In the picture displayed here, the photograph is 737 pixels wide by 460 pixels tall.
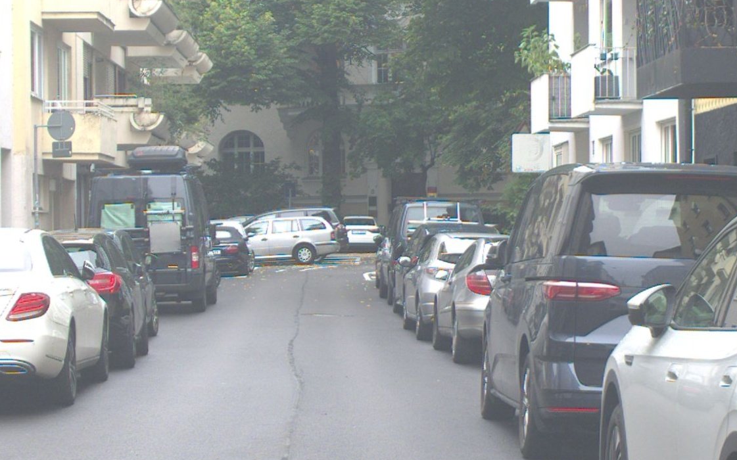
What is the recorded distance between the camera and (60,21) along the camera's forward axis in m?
46.0

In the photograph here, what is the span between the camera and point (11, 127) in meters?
41.8

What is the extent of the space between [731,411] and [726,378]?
274 mm

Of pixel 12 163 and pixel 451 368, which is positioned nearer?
pixel 451 368

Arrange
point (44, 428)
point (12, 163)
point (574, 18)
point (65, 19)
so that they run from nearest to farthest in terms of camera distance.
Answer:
1. point (44, 428)
2. point (12, 163)
3. point (65, 19)
4. point (574, 18)

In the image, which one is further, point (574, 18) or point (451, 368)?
point (574, 18)

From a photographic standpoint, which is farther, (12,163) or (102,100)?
(102,100)

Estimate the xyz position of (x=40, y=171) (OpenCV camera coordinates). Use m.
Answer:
(-6.41, -1.13, 43.92)

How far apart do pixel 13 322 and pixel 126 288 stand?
5412 mm

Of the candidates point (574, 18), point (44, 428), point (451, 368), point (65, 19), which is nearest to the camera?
point (44, 428)

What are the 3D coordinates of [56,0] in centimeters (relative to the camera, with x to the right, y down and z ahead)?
(-632, -464, 4572)

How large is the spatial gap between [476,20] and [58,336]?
39818 millimetres

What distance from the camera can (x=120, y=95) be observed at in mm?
55361

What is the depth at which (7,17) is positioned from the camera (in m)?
41.2

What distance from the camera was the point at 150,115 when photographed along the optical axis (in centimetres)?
5522

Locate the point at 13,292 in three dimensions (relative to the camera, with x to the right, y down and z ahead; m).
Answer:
(-2.78, 0.48, 17.59)

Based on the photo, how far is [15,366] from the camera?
1750cm

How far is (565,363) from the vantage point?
45.4 ft

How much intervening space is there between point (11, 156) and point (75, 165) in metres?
6.36

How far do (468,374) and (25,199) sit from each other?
852 inches

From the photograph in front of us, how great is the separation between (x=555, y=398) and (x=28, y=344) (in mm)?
5231

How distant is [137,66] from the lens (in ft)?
202

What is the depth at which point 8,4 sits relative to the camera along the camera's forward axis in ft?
136
